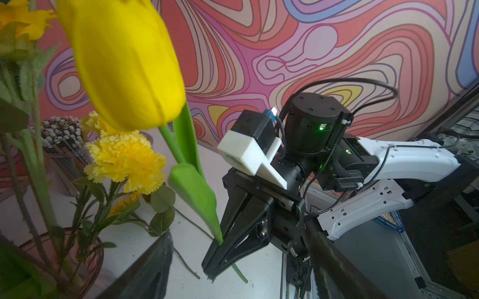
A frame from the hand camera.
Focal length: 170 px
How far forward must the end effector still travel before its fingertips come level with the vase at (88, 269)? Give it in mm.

66 mm.

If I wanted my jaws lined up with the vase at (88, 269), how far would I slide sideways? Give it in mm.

200 mm left.

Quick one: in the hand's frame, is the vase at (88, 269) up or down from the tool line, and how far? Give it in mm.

146 mm down.

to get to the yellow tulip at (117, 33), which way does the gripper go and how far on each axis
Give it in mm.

36 mm left / 94 mm up / 4 mm back.

